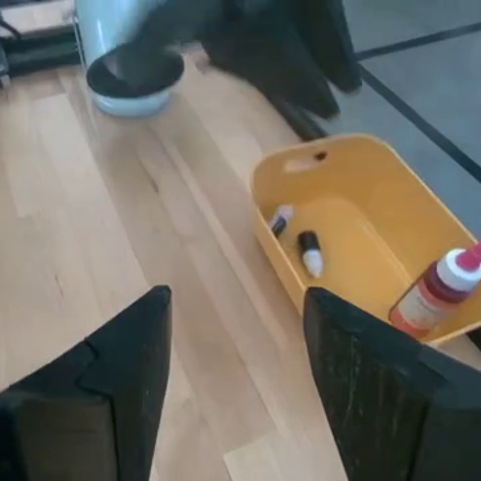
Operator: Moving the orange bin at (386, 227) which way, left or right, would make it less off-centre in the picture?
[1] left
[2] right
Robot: [1]
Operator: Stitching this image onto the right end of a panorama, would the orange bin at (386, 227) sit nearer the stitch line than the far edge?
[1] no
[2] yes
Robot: [1]
